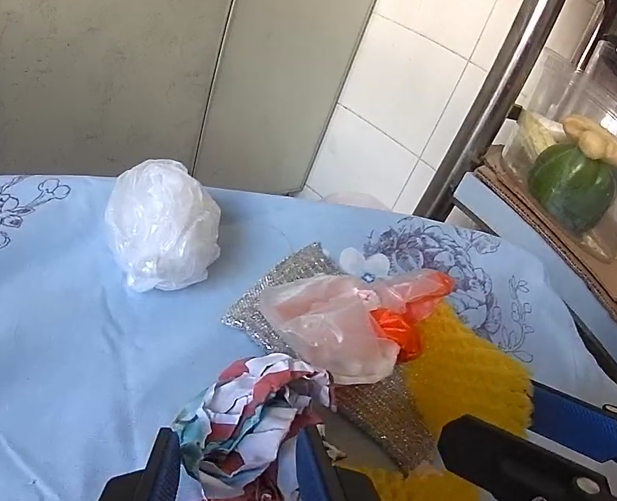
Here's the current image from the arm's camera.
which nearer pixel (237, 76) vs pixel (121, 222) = pixel (121, 222)
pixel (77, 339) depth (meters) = 0.168
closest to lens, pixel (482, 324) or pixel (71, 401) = pixel (71, 401)
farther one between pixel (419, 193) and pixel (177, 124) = pixel (419, 193)
